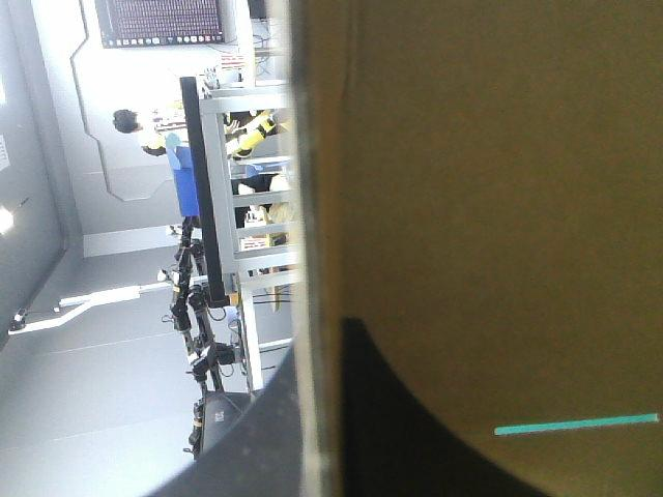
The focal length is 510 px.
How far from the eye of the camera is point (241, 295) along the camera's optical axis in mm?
2010

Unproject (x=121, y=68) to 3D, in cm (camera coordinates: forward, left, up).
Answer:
(497.4, 197.8, 148.9)

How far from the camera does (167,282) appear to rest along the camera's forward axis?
6.542 feet

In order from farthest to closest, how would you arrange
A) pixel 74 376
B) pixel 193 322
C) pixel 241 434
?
pixel 74 376 → pixel 193 322 → pixel 241 434

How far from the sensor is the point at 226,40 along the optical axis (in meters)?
5.24

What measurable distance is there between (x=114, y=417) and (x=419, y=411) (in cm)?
331.3

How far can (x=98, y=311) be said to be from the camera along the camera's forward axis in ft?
13.21

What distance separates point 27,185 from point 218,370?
10.896ft

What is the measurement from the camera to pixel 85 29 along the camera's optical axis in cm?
481.0

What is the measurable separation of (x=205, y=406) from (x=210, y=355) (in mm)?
266

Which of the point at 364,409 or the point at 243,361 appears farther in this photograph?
the point at 243,361

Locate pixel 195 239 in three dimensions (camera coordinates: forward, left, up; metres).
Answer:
(2.239, 0.576, -0.073)

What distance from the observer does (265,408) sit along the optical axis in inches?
3.16

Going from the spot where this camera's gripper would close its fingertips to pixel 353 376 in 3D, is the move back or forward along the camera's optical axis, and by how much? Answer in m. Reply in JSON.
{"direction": "back", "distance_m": 0.030}

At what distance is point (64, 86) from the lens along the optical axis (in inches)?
191.14

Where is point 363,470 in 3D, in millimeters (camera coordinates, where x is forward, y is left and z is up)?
(63, -4, -30)

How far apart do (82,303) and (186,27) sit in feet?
11.87

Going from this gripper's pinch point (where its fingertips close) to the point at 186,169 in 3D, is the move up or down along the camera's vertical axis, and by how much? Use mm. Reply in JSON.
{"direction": "up", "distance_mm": 242}

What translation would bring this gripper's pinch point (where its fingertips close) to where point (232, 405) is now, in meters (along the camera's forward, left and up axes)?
(1.772, 0.349, -0.640)

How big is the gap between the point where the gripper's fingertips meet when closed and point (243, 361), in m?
2.32

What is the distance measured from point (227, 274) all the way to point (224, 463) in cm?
184.0

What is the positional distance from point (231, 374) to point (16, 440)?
144.5 centimetres

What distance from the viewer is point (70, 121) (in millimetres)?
4935

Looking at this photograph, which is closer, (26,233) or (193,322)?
(193,322)

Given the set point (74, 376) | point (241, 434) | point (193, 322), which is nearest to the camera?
point (241, 434)

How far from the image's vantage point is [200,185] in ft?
5.78

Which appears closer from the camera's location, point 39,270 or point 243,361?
point 243,361
